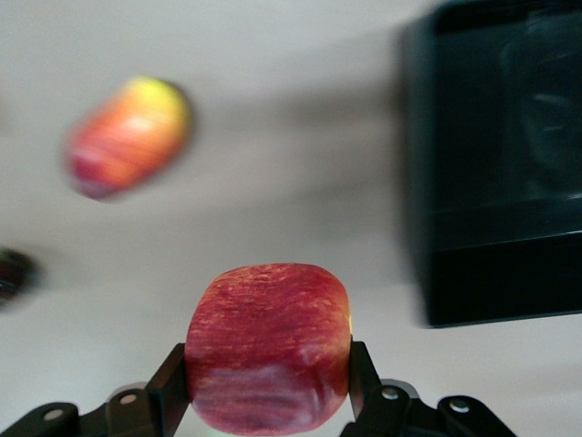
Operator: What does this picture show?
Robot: A dark gripper holds a red fruit above a pale surface, with a blurry red-and-yellow fruit, a dark container and a small dark object partly in view.
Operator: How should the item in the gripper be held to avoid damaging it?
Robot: Gently, without squeezing hard
Operator: How far away from the viewer does the surface at (x=327, y=235) sit? Measure in inches.
Robot: Maybe 14.7 in.
Operator: Is the surface at (x=64, y=373) located more distant from the camera compared to the apple @ (x=269, y=348)? Answer yes or no.
Robot: Yes
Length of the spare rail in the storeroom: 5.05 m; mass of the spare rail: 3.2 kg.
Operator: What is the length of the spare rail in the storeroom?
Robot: The spare rail is 5.05 m long.
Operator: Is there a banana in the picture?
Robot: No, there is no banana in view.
